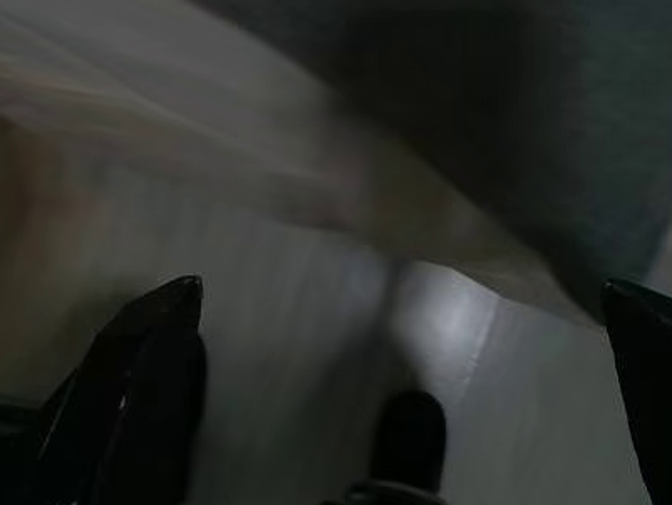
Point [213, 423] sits 693 mm from the camera.
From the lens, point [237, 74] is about 254 mm away.
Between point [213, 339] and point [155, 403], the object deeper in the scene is point [213, 339].
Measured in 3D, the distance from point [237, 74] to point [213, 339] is 477 mm.
